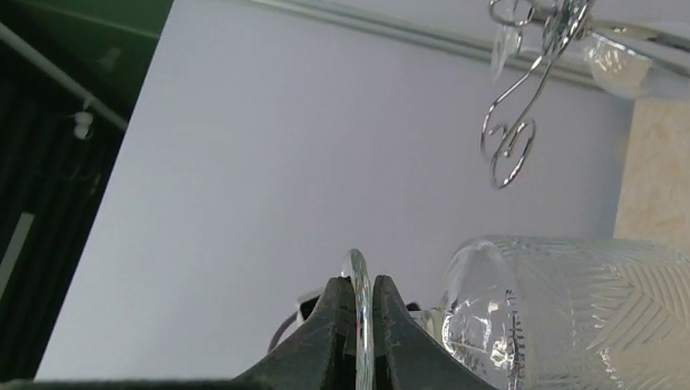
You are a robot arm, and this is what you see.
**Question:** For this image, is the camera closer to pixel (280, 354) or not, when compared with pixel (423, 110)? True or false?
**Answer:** true

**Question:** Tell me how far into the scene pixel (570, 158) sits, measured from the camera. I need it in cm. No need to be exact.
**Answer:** 91

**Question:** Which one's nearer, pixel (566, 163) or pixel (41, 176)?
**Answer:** pixel (566, 163)

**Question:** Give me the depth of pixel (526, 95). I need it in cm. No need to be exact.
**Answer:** 94

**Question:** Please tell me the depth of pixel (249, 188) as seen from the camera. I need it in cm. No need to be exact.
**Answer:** 92

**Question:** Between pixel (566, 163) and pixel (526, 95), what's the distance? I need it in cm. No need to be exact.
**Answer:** 16

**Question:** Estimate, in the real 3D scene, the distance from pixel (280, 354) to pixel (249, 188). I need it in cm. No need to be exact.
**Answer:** 85

